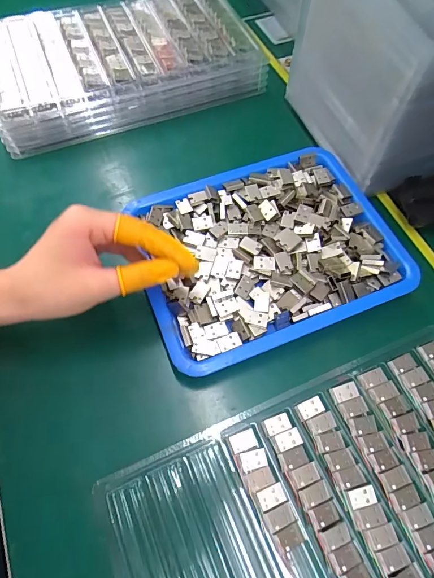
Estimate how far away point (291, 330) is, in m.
0.317
